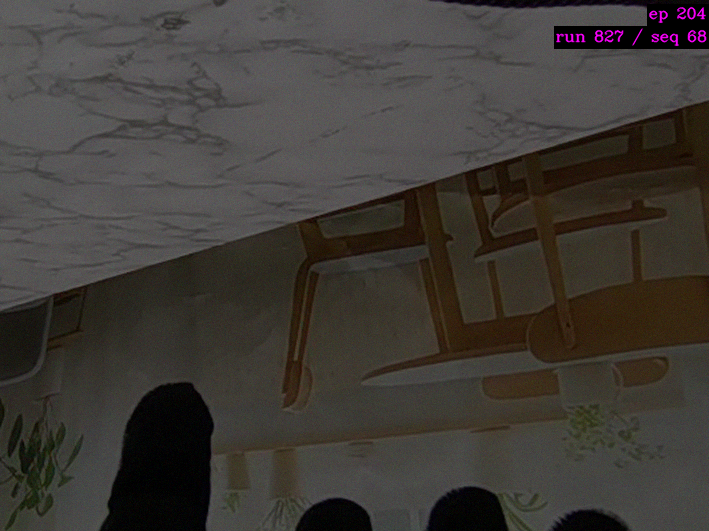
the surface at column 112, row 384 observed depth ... 83.6 cm.
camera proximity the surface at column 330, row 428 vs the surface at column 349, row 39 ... The surface at column 349, row 39.
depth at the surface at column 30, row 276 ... 61.2 cm.
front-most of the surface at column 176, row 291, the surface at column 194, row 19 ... The surface at column 194, row 19.
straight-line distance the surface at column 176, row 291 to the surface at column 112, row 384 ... 14.4 cm.
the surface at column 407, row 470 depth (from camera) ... 66.3 cm.
